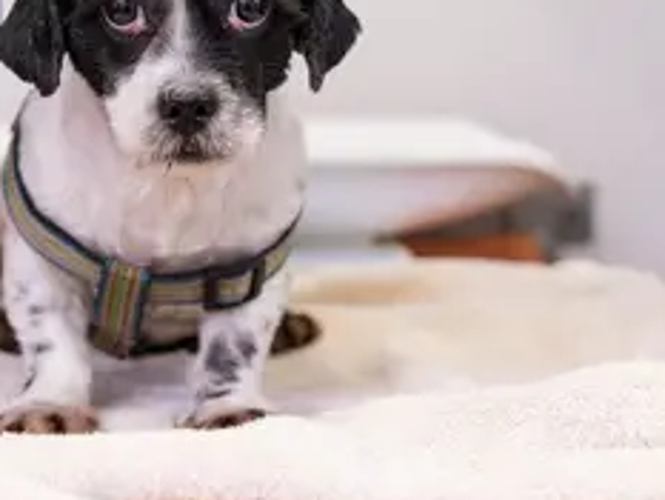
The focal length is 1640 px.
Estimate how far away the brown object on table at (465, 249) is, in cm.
138.1
